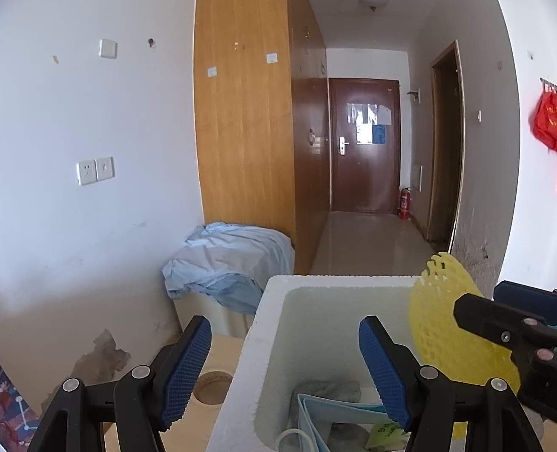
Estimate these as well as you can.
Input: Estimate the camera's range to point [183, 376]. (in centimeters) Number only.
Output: 8
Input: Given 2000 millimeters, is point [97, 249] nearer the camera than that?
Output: yep
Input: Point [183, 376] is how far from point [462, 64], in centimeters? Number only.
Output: 238
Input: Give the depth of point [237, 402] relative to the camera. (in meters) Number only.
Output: 0.11
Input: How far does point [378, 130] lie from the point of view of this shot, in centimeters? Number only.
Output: 335
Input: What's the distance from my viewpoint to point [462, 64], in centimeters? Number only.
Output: 138
